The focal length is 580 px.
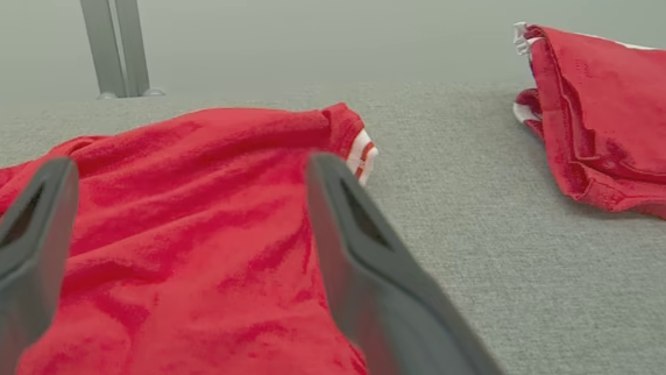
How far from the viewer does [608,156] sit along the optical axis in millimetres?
360

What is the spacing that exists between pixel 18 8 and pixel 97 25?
114 millimetres

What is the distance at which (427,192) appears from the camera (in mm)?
369

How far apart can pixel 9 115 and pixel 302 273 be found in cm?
31.6

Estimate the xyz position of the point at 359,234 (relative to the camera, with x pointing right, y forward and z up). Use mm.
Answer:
(3, 93, -7)

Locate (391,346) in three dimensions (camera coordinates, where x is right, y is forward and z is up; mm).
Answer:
(7, 79, -20)

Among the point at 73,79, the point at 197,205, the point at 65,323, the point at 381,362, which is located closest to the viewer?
the point at 381,362

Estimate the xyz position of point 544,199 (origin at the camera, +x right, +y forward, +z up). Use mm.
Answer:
(115, 370, -6)

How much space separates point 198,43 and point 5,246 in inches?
28.65

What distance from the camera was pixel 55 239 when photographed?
3.42 inches

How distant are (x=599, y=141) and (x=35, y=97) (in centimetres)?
71.4

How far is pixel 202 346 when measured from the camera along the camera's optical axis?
0.245 m

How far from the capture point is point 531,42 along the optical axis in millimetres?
421

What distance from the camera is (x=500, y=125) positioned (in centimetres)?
44.6

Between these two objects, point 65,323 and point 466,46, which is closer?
point 65,323

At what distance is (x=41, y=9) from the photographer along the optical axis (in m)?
0.701

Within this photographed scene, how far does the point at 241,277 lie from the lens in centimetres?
27.9

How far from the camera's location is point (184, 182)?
32.9 centimetres

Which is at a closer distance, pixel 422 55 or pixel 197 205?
pixel 197 205

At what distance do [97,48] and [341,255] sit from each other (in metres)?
0.759

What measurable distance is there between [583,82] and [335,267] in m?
0.332

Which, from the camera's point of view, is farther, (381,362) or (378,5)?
(378,5)

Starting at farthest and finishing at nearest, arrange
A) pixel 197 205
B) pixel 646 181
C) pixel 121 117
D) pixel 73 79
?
pixel 73 79 → pixel 121 117 → pixel 646 181 → pixel 197 205
